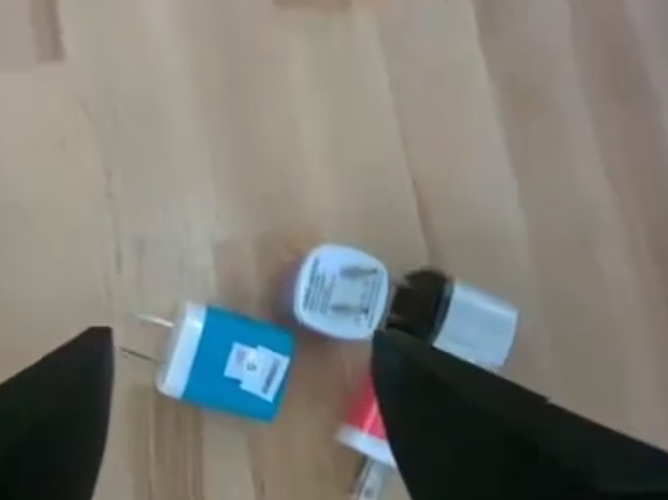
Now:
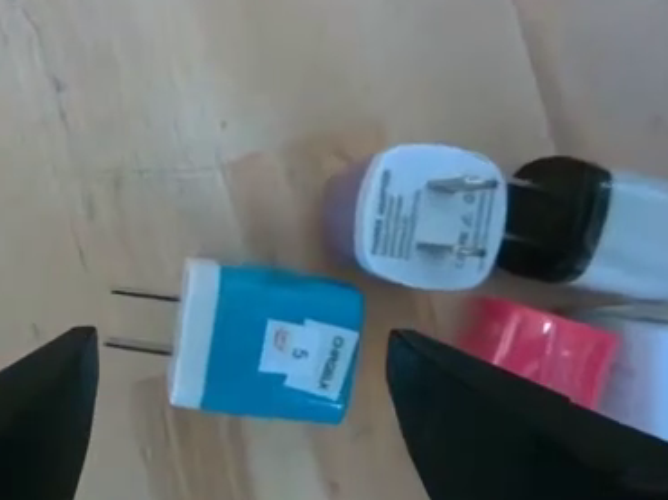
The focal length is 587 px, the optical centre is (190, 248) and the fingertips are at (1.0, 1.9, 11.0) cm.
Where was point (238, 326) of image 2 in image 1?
[214, 345]
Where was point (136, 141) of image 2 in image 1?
[156, 220]
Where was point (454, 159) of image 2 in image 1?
[359, 256]
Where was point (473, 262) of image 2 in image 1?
[366, 321]
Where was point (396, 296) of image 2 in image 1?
[315, 339]
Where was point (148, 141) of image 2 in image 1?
[164, 221]
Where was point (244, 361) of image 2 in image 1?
[215, 368]
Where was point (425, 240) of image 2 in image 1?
[337, 304]
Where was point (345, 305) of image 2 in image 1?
[283, 339]
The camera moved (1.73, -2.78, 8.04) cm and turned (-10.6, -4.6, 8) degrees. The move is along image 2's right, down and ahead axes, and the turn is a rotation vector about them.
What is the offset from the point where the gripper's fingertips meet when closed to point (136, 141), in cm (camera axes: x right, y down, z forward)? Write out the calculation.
Same point in image 1: (156, 220)
Lens distortion: small
With the camera's turn undone = (156, 220) rotated by (10.6, 4.6, -8) degrees = (192, 111)
Shift in x = 192 - 136 = 56 px
Pixels from centre = 192 - 190 = 2 px
Depth = (focal length * move right - pixels from centre * move ahead) / shift = (587 * 1.73 - 2 * 8.04) / 56 = (1015.51 - 16.08) / 56 = 999.43 / 56 = 17.8 cm
Right of the camera = (x - centre x) * depth / focal length = (136 - 190) * 17.8 / 587 = -1.6 cm
Down from the camera = (y - centre y) * depth / focal length = (141 - 248) * 17.8 / 587 = -3.2 cm
Offset = (right, down, depth) - fingertips = (-1.6, -3.2, 17.8) - (1.0, 1.9, 11.0) = (-2.6, -5.1, 6.8) cm
Between the fingers? no
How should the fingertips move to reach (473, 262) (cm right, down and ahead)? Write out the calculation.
Same point in image 1: (366, 321)
Lens distortion: small
With the camera's turn undone = (366, 321) rotated by (10.6, 4.6, -8) degrees = (419, 184)
Shift in y = 184 - 262 = -78 px
Pixels from centre = 184 - 248 = -64 px
Depth = (focal length * move down - pixels from centre * move ahead) / shift = (587 * (-2.78) - (-64) * 8.04) / (-78) = (-1631.86 - (-514.56)) / (-78) = -1117.3 / (-78) = 14.3 cm
Right of the camera = (x - centre x) * depth / focal length = (473 - 190) * 14.3 / 587 = 6.9 cm
Down from the camera = (y - centre y) * depth / focal length = (262 - 248) * 14.3 / 587 = 0.3 cm
Offset = (right, down, depth) - fingertips = (6.9, 0.3, 14.3) - (1.0, 1.9, 11.0) = (5.9, -1.6, 3.3) cm
Between the fingers? no
